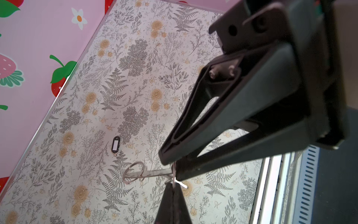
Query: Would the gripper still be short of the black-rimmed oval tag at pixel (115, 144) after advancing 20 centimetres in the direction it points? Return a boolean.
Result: true
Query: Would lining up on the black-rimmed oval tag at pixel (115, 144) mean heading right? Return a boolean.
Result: false
